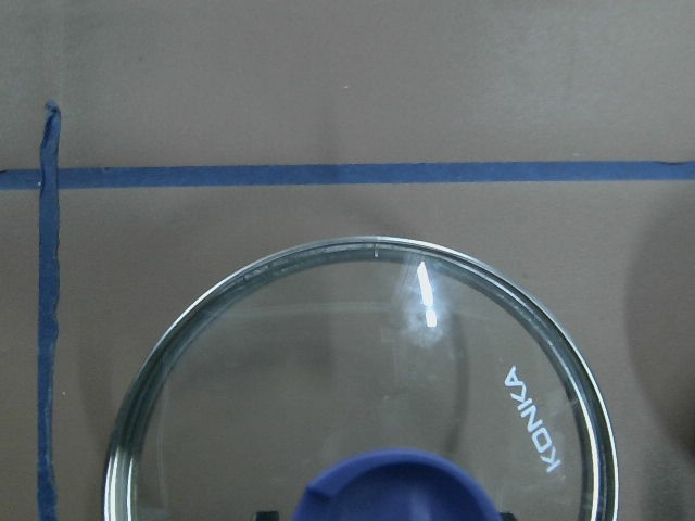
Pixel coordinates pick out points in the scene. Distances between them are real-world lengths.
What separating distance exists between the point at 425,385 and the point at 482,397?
1.04 inches

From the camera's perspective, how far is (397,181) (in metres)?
0.248

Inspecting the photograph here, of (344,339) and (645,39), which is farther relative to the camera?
(645,39)

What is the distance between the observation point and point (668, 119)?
0.832 feet

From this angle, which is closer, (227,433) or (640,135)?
(227,433)

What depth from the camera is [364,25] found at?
0.823 ft

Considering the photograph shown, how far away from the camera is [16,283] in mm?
240

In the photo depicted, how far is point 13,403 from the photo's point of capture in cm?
23.7

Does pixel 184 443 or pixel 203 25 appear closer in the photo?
pixel 184 443

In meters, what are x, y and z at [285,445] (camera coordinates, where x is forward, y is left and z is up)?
(0.235, 0.029, -0.085)

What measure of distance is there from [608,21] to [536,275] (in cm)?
13.5

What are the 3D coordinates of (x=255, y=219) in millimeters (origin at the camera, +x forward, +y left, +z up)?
(245, 45, 21)

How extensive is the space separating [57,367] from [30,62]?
0.148 metres

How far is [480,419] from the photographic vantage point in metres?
0.231

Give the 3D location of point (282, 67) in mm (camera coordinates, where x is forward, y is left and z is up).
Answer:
(248, 32, 96)

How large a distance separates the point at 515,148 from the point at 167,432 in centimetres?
21.1

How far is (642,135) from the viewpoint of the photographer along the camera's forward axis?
0.829 feet

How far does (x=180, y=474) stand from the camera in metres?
0.225

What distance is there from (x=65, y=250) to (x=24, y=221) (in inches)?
0.95

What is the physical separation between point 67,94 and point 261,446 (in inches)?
7.57

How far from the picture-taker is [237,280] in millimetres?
206
